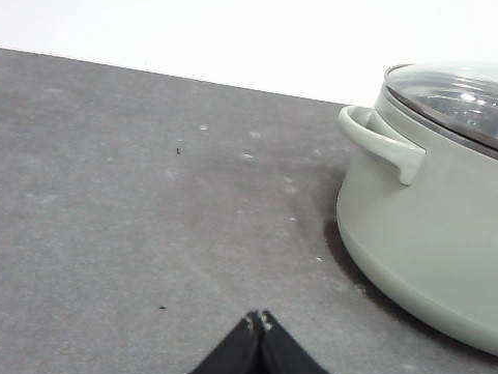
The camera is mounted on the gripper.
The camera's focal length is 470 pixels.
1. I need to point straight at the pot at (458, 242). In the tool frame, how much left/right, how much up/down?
11.9 centimeters to the right, 3.3 centimeters down
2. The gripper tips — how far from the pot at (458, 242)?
about 19.1 centimeters
